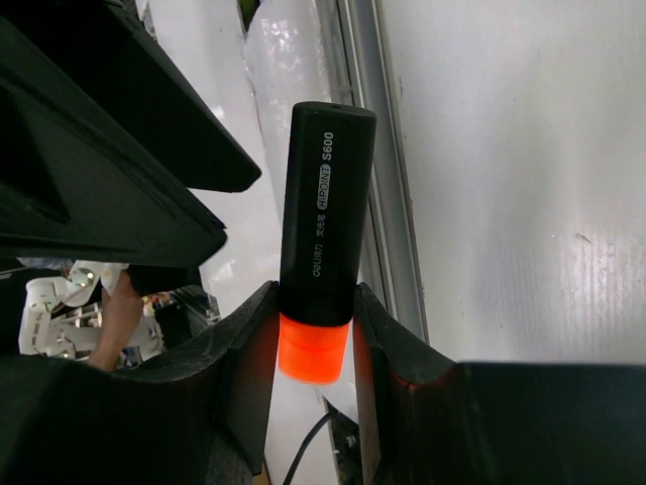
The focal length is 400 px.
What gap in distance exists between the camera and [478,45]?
0.200 m

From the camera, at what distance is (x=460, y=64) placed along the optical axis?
0.692 feet

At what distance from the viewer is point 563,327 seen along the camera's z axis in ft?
0.645

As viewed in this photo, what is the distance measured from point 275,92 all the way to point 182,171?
9.99 inches

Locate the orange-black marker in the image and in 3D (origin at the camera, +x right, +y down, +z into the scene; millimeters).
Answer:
(326, 203), at (-2, -11, 117)

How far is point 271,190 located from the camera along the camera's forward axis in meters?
0.445

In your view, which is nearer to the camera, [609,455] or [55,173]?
[609,455]

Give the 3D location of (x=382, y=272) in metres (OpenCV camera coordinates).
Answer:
(0.040, 0.026, 0.320)

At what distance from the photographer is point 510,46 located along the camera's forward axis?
7.34 inches

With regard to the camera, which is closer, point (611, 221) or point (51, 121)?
point (51, 121)

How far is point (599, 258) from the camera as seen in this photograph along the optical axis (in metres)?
0.175

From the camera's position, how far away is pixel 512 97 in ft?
0.629

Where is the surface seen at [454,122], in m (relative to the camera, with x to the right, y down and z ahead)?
(0.069, -0.066, 0.224)

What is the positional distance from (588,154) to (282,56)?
270mm

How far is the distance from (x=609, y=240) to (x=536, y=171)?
0.045 metres

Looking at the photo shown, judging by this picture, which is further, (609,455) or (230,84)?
(230,84)

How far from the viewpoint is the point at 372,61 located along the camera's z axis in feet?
0.875

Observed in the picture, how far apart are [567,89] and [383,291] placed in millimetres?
196
